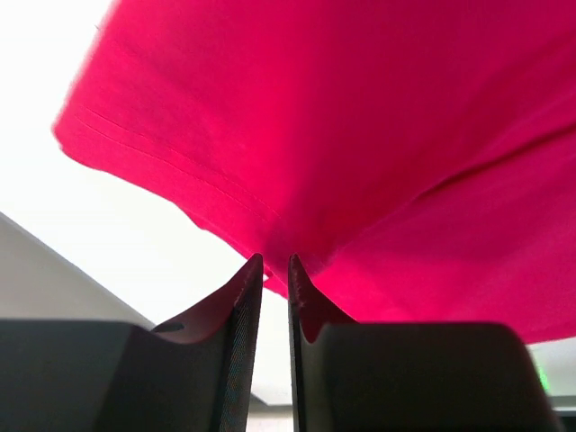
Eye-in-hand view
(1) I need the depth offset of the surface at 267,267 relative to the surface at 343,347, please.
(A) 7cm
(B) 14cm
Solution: (B)
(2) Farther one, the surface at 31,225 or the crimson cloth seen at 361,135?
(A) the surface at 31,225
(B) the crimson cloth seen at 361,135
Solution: (A)
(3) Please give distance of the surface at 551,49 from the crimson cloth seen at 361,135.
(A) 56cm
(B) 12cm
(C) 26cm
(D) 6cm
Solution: (D)
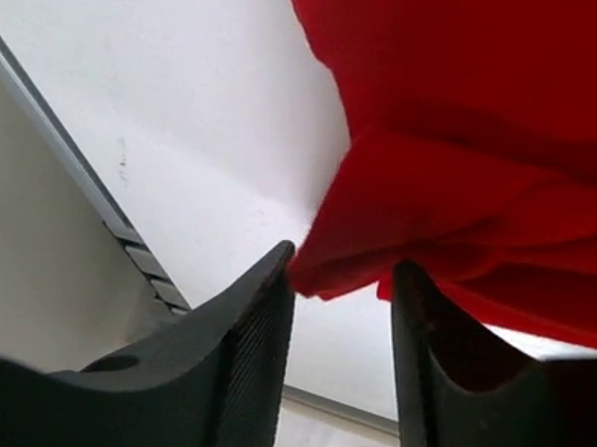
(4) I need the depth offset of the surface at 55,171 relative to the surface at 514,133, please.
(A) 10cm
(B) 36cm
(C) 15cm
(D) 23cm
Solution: (C)
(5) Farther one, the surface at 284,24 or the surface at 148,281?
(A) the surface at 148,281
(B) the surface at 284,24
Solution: (A)
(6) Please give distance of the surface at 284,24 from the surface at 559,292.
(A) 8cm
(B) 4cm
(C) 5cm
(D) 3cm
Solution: (A)
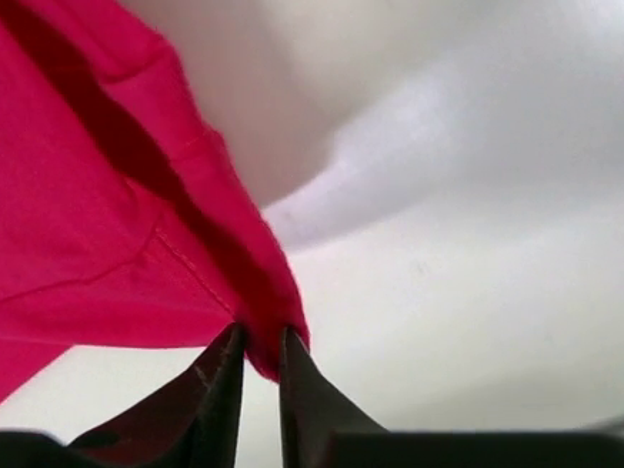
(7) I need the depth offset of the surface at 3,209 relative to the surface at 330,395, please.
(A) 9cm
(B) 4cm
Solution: (A)
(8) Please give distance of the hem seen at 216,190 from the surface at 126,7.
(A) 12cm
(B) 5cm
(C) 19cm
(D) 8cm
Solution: (B)
